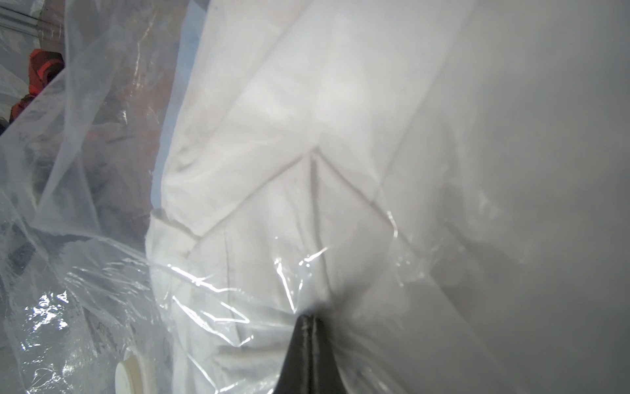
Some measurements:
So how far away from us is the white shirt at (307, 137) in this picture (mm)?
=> ~77 mm
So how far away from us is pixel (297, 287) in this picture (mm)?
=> ~98 mm
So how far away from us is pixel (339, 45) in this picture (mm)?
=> ~67 mm
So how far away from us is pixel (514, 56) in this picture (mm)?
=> ~58 mm
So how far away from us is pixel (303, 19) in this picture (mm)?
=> ~71 mm
